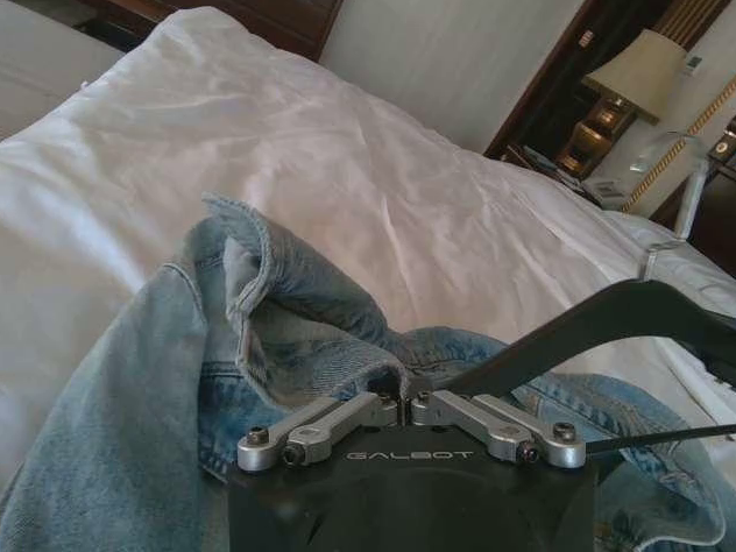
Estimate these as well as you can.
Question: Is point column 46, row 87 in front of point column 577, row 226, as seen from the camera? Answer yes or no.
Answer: yes

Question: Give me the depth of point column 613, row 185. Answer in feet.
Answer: approx. 7.4 feet

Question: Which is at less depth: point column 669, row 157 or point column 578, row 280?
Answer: point column 578, row 280

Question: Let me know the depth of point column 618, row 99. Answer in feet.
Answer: approx. 7.5 feet

